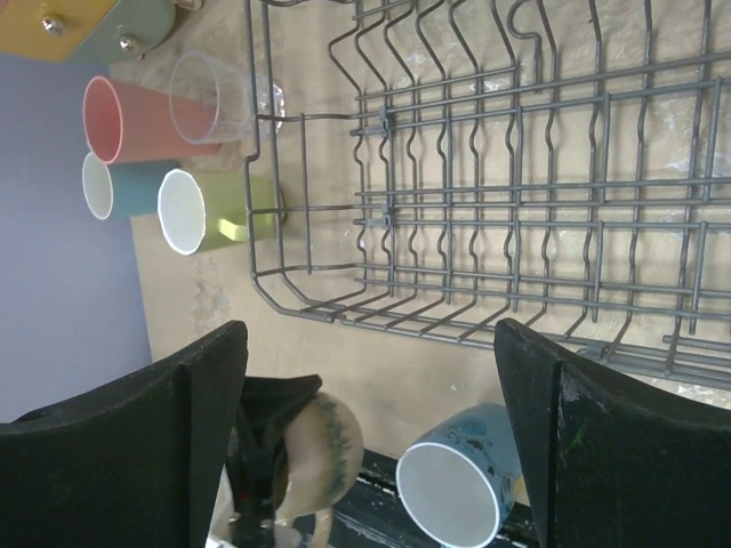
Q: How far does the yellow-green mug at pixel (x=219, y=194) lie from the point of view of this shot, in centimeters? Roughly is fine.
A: 43
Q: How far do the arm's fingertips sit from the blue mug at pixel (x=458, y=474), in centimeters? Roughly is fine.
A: 24
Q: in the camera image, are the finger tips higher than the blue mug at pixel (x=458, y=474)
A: yes
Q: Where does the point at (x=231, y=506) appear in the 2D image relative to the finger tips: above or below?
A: below
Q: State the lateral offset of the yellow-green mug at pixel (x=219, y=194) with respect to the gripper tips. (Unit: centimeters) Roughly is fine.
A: 14 left
